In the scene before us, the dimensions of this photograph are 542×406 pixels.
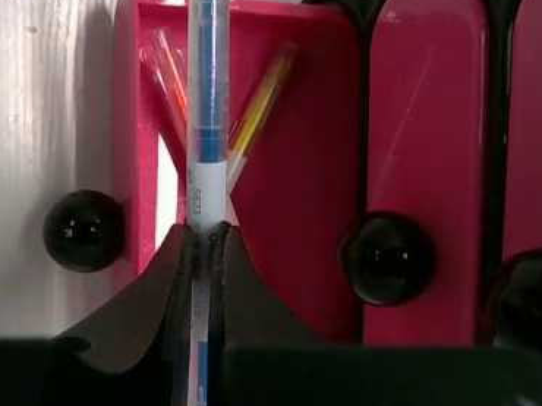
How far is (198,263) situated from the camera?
0.456ft

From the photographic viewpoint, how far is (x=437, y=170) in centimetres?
17.8

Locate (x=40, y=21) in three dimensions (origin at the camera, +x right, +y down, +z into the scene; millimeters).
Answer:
(-88, -69, 209)

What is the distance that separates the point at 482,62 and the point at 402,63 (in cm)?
3.2

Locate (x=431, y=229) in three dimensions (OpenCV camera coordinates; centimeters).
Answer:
(4.9, 0.8, 18.2)

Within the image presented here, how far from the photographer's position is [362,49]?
20.7cm

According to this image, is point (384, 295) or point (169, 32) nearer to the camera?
point (384, 295)

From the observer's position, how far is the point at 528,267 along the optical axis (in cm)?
13.1

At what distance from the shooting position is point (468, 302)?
0.560 feet

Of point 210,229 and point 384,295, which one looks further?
point 384,295

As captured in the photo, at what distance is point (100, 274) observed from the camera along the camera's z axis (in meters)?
0.234

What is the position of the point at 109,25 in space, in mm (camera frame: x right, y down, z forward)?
(-65, -71, 222)

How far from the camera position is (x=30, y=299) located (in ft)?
0.726

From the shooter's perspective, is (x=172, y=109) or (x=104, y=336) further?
(x=172, y=109)

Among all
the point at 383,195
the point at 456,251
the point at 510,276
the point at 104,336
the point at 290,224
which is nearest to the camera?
the point at 104,336

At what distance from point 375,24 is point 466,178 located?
0.211 feet

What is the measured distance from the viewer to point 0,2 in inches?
7.93

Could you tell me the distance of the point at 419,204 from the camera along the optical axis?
186 millimetres

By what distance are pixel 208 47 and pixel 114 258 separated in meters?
0.104

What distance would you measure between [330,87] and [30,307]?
0.501 feet

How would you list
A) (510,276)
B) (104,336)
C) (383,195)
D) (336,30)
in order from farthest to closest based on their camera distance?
1. (336,30)
2. (383,195)
3. (510,276)
4. (104,336)

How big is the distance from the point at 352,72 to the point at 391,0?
46 mm

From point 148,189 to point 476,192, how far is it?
4.90 inches
